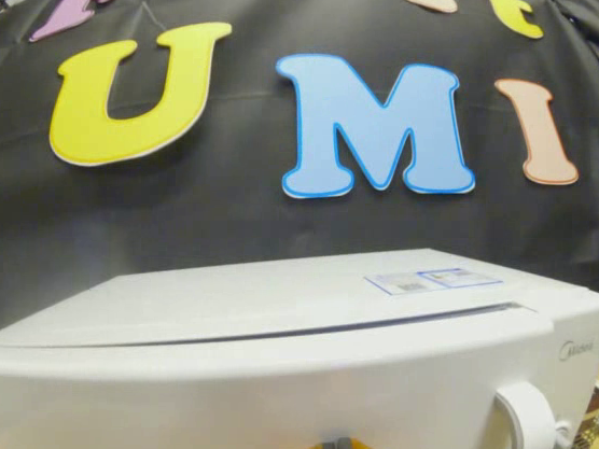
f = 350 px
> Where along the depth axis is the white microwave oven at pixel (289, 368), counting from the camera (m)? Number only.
0.126
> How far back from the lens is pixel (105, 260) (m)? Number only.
0.502
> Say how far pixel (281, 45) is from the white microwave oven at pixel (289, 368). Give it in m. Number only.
0.658
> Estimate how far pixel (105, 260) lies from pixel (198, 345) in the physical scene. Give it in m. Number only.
0.452
